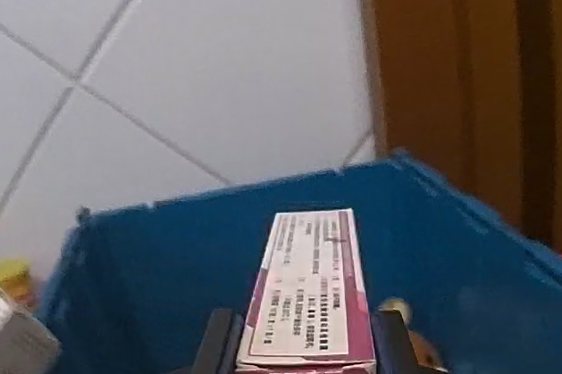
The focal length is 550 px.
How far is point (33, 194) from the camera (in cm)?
79.3
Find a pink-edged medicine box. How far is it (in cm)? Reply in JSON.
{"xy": [306, 368], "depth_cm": 10.0}
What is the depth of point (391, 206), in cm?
69.3
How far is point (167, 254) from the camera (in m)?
0.661
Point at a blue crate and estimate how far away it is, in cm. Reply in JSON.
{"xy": [543, 355], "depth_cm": 37.9}
